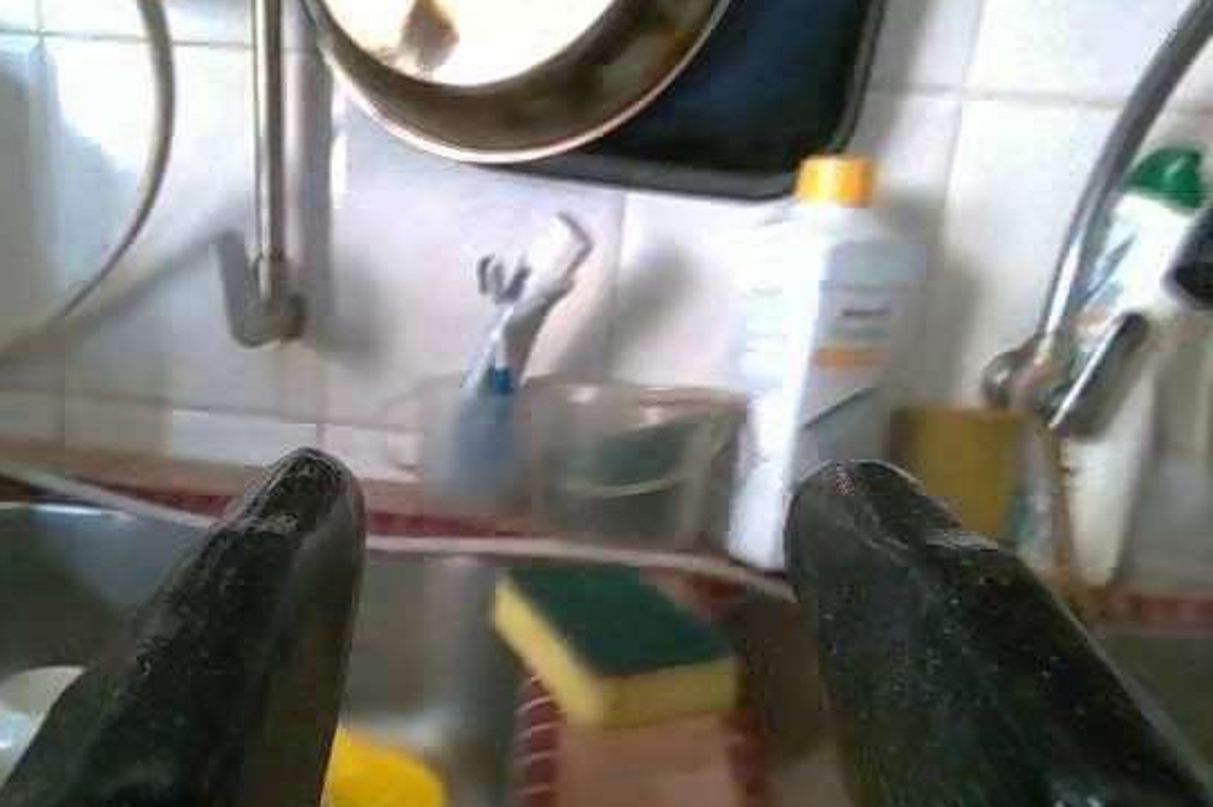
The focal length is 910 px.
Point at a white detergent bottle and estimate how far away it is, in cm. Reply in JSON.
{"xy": [832, 281], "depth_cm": 47.2}
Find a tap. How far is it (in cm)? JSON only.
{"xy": [1036, 379], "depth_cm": 53.1}
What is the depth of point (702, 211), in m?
0.568
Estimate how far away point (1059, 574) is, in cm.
53.1
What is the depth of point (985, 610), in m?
0.068
